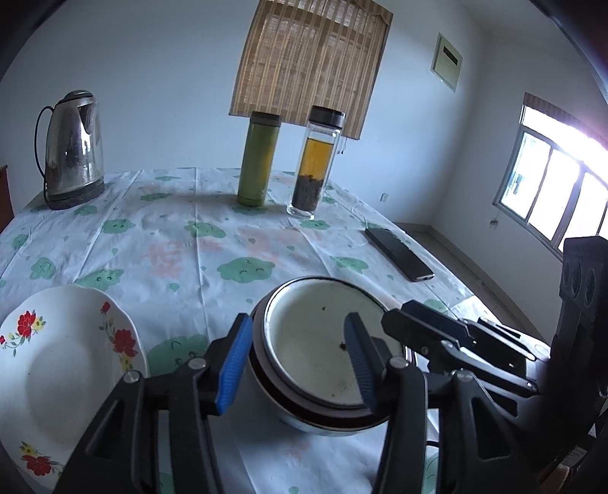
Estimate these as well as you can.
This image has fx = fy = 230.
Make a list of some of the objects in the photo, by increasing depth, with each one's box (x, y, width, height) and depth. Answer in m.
- white enamel bowl: [250, 277, 162, 158], 0.155 m
- glass tea bottle: [287, 106, 58, 113], 0.356 m
- glass tea bottle: [237, 112, 45, 95], 0.366 m
- black smartphone: [365, 228, 70, 54], 0.386 m

